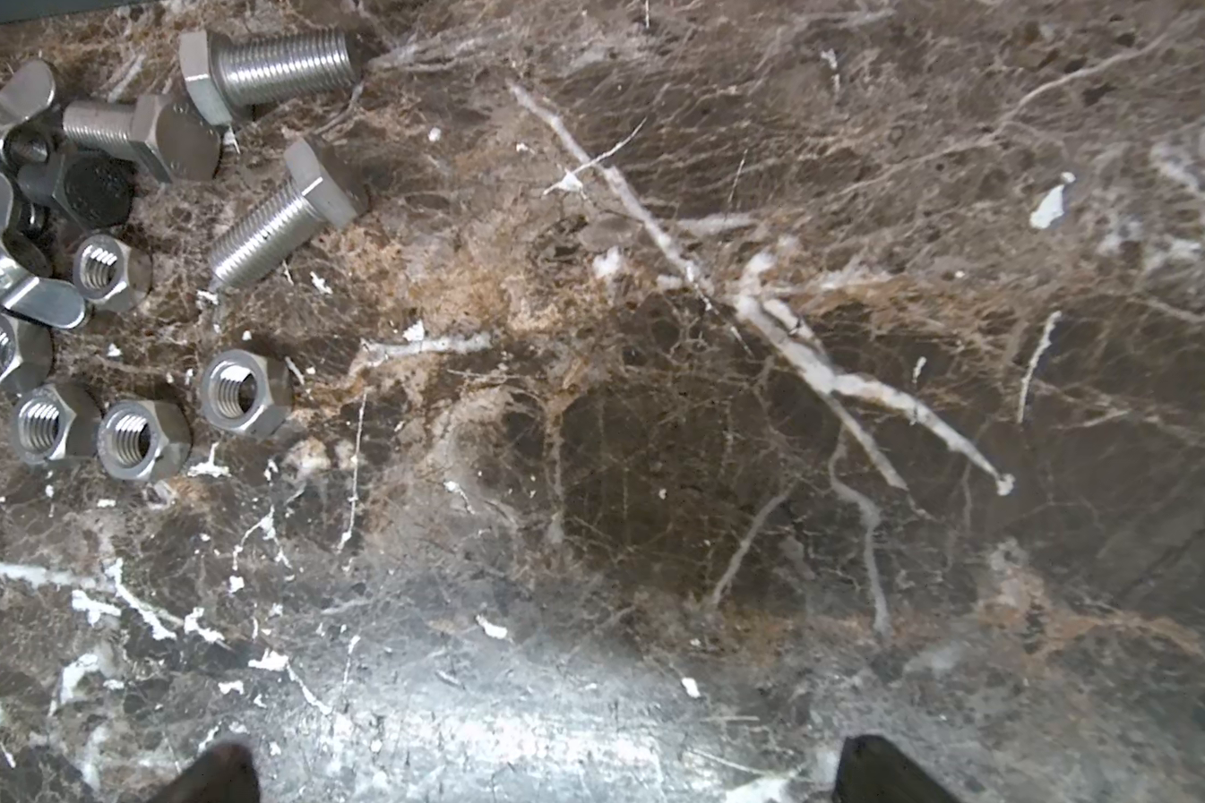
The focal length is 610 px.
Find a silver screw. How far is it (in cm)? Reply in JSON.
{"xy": [273, 69], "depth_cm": 18.5}
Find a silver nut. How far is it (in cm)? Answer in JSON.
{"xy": [142, 435], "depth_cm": 20.4}
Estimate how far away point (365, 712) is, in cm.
18.3
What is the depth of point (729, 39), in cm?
17.4
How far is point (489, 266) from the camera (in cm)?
18.4
